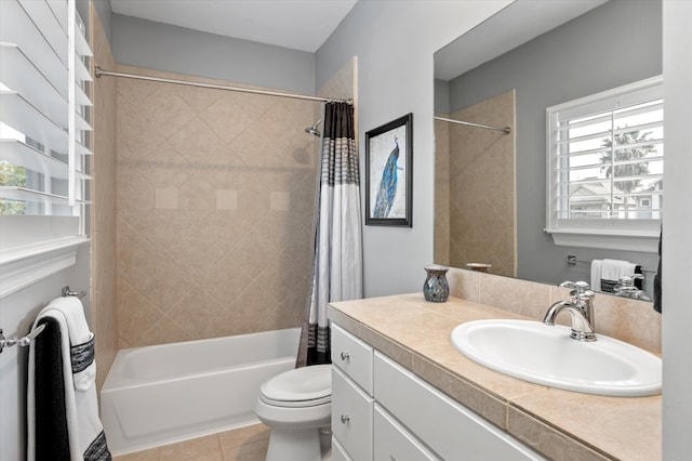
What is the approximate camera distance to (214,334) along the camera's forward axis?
2875 millimetres

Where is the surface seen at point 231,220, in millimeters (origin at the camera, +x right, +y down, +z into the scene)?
(-903, -81, 2920)

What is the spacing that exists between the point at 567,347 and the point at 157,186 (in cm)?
270

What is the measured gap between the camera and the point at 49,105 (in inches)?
44.4

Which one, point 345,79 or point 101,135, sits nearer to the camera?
point 101,135

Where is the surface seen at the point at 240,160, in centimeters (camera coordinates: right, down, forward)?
(-84, -56, 295)

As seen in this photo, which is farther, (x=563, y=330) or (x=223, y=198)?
(x=223, y=198)

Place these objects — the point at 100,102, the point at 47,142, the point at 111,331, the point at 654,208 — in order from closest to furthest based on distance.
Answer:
the point at 654,208 < the point at 47,142 < the point at 100,102 < the point at 111,331

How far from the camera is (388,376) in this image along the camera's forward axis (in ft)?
3.54

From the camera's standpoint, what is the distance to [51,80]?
1.10m

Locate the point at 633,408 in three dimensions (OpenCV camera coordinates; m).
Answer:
(0.51, 0.31, 0.65)

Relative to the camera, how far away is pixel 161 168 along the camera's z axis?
8.92 feet

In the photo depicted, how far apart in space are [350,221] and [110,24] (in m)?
2.09

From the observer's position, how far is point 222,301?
289cm

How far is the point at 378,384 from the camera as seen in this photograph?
1.13 m

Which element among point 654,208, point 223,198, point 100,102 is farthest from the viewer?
point 223,198

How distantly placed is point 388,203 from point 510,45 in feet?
3.15

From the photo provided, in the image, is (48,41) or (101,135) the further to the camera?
(101,135)

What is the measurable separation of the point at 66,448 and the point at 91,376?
9.0 inches

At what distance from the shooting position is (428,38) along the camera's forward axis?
1735 millimetres

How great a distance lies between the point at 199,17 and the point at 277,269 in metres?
1.94

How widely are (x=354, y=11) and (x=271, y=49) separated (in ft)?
2.91

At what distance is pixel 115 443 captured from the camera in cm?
202
